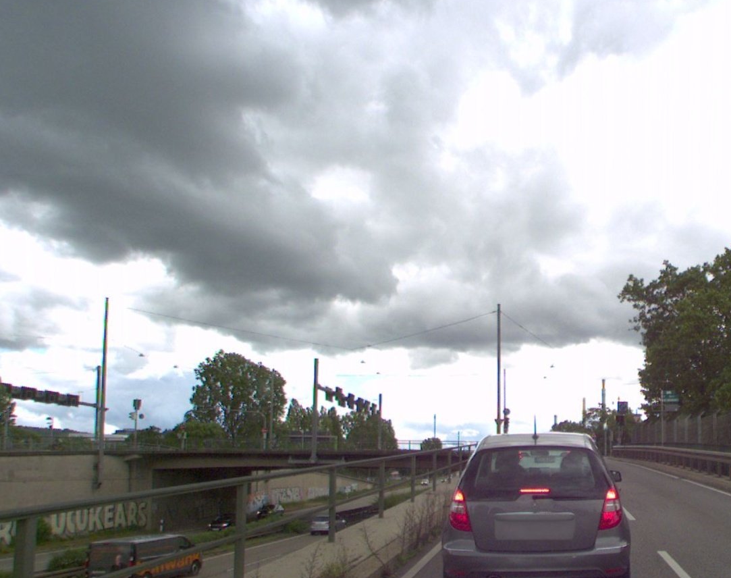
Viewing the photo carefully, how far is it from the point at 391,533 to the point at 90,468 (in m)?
51.6

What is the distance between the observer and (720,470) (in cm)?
1789

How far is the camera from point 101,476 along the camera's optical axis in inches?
2222

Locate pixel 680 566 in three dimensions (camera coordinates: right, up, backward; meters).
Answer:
(3.49, -3.01, -6.38)

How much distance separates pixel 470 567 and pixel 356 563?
1.83 meters

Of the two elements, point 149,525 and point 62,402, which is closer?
point 149,525

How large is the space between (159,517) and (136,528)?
11.8 feet

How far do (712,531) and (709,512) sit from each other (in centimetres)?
262

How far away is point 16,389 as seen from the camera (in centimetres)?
7647

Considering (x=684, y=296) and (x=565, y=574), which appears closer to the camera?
(x=565, y=574)

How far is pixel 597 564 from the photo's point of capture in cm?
509

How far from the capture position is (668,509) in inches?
450

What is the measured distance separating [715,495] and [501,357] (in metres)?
37.2

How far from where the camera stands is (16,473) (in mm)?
48830

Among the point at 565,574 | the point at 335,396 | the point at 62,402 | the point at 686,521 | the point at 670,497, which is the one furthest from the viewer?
the point at 62,402

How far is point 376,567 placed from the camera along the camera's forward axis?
669 centimetres

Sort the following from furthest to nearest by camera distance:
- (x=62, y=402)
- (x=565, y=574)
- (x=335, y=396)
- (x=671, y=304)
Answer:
(x=62, y=402) → (x=335, y=396) → (x=671, y=304) → (x=565, y=574)

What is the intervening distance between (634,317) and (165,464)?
4209 centimetres

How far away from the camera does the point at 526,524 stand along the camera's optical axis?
17.7ft

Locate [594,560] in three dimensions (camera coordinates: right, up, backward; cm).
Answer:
(192, -224, -504)

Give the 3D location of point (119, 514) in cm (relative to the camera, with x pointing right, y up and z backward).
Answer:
(-1890, -1817, -5776)

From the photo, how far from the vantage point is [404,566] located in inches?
284
